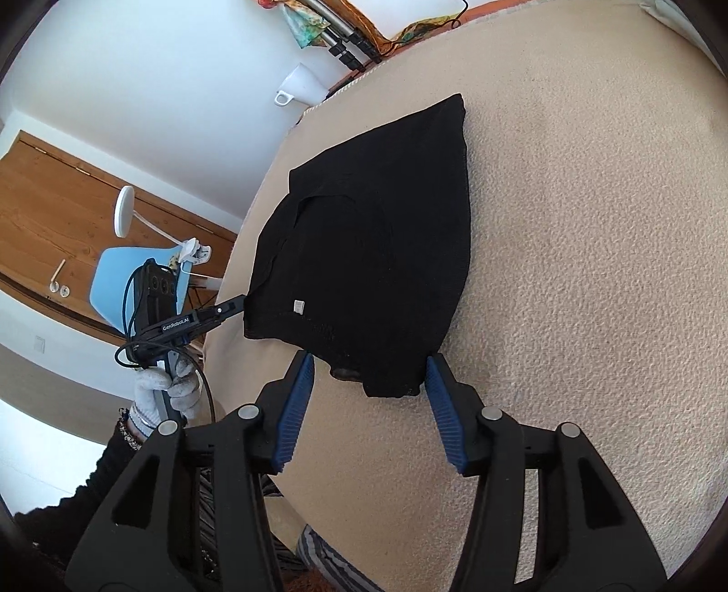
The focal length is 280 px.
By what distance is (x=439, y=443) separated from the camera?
0.115 metres

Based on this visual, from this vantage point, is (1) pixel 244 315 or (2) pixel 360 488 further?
(1) pixel 244 315

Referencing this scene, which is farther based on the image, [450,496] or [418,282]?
[418,282]

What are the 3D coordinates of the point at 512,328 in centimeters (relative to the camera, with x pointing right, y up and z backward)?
(6.5, -1.8, -11.2)

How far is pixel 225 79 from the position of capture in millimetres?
522

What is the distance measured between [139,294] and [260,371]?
18.1cm

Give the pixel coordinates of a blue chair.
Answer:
(112, 282)

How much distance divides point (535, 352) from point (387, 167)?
151mm

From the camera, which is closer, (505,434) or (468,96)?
(505,434)

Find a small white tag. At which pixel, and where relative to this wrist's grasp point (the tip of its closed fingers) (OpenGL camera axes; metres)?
[298, 307], offset (-0.051, 0.022, -0.076)

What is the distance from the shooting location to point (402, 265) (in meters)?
0.150

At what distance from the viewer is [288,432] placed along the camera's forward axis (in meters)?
0.076

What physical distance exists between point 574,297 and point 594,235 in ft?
0.102

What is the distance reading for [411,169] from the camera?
17.0 centimetres

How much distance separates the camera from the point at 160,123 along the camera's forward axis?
0.725 meters

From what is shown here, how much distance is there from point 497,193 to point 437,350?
0.092 m

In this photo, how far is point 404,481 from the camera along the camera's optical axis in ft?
0.389

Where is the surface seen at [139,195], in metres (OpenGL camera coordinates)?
(-1.345, 0.544, -1.196)

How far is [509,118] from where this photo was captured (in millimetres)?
146
